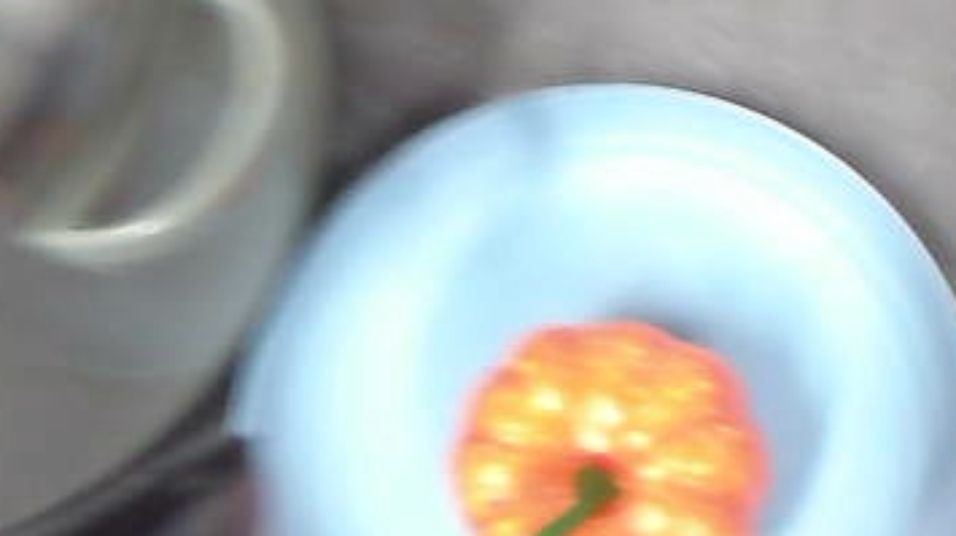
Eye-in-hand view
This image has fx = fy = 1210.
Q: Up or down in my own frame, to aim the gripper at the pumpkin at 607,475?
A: down
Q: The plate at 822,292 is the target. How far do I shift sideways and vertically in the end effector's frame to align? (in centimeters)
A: 5.6 cm right / 6.8 cm down
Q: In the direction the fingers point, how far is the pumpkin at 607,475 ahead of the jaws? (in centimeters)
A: 12.6 cm
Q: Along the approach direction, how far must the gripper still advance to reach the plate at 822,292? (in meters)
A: 0.199 m
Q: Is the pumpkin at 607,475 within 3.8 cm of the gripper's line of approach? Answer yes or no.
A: no
